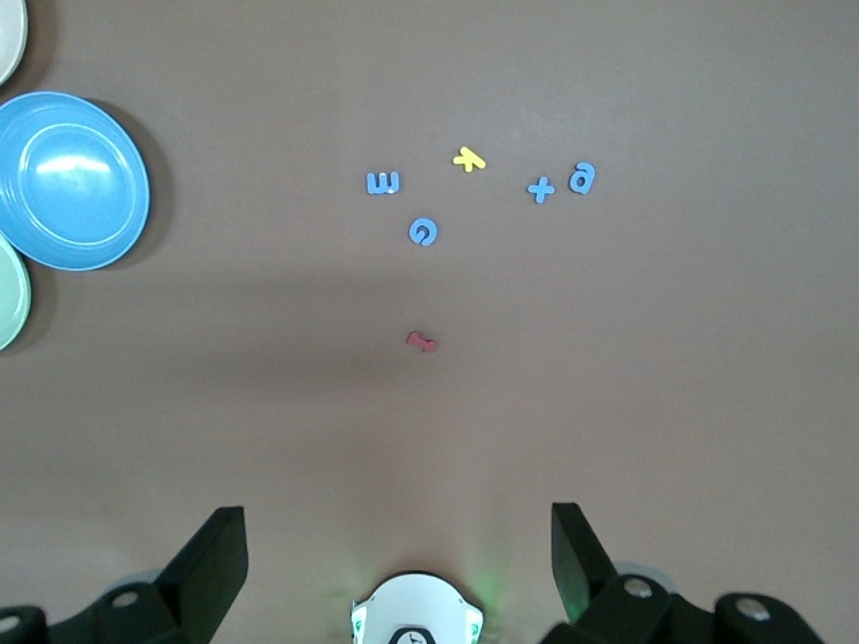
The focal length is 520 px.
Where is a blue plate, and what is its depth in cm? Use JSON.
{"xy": [73, 173], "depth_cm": 60.4}
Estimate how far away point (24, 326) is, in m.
0.661
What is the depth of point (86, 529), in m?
0.734
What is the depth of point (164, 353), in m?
0.665
